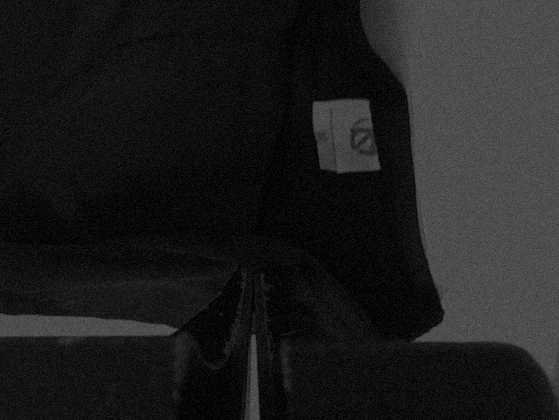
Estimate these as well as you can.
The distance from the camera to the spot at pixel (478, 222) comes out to 19.5 centimetres.
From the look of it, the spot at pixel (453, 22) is 15.7 centimetres from the camera.
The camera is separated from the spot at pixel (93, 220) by 21.0 centimetres.
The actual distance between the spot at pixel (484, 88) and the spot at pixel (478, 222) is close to 6.0 centimetres.
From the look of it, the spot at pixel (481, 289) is 21.2 centimetres from the camera.
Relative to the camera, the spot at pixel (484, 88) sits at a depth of 16.6 centimetres.
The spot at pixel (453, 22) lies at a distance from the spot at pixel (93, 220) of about 18.2 centimetres.
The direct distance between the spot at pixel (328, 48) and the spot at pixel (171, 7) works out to 5.8 centimetres.
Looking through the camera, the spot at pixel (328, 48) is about 15.0 centimetres away.
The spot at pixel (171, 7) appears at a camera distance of 15.0 centimetres.
